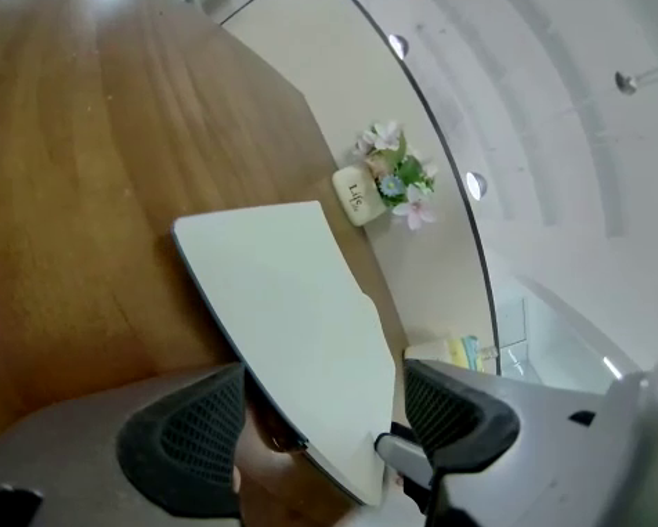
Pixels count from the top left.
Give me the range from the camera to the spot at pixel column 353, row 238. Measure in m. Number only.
0.397
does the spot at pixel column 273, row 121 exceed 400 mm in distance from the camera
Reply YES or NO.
NO
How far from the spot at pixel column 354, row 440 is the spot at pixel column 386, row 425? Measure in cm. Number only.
8.4
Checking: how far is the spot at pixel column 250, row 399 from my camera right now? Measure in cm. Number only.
10.5
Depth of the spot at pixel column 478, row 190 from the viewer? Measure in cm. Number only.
312.6
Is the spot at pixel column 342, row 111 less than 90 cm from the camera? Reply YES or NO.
YES
